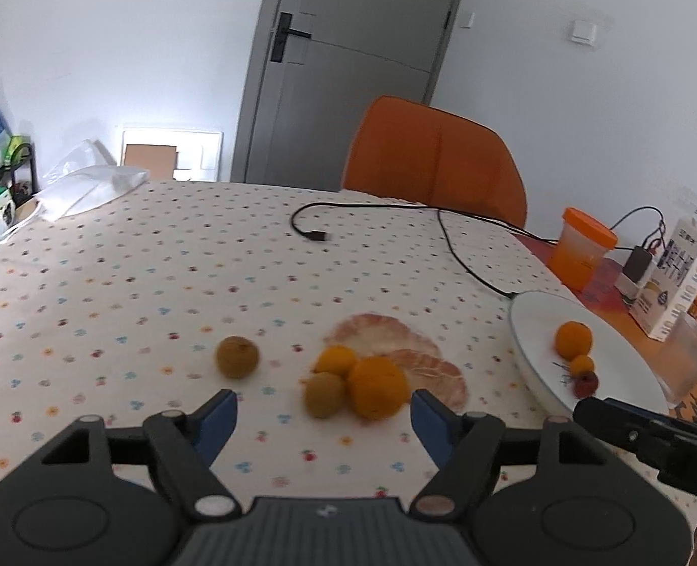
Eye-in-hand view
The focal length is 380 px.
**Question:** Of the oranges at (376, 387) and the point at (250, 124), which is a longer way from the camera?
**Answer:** The point at (250, 124).

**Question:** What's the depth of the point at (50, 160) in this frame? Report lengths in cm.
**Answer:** 127.0 cm.

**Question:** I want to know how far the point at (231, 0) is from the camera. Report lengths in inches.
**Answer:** 46.5 in.

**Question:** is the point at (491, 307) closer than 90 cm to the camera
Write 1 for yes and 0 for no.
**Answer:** 1

